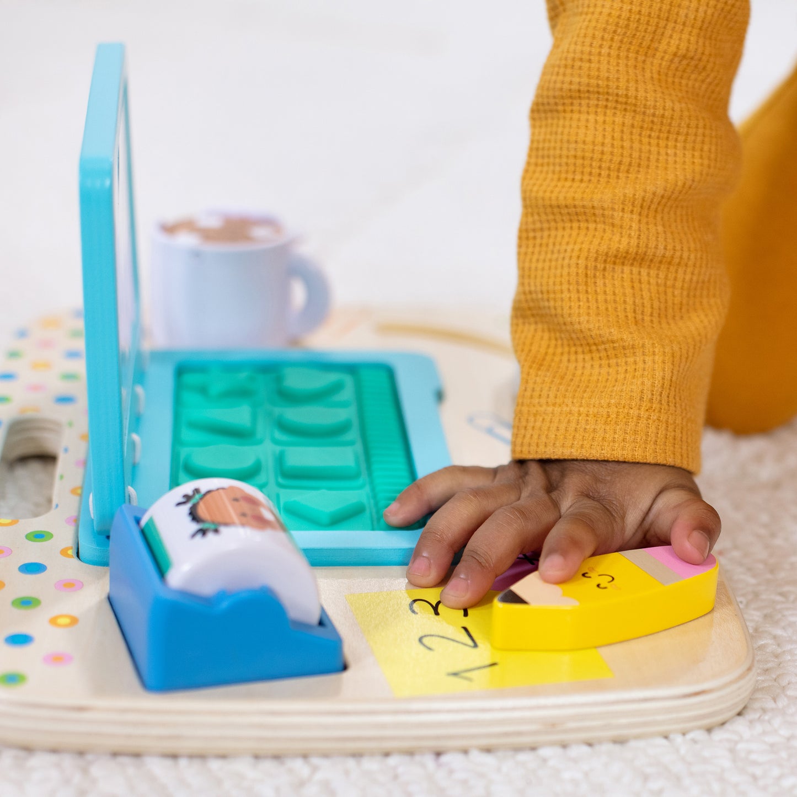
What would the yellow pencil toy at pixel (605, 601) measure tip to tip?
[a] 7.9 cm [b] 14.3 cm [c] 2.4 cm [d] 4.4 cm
a
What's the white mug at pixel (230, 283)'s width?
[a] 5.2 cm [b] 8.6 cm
b
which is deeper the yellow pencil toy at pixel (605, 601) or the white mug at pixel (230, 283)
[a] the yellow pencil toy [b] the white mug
b
